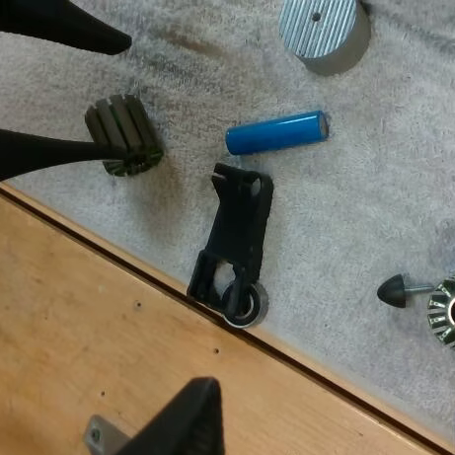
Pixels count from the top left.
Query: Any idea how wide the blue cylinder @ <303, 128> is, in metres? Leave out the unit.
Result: 0.018
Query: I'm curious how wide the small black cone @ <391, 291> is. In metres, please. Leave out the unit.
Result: 0.016
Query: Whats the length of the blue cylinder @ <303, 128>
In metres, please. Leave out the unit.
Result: 0.067
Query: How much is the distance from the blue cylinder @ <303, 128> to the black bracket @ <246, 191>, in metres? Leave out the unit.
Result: 0.055
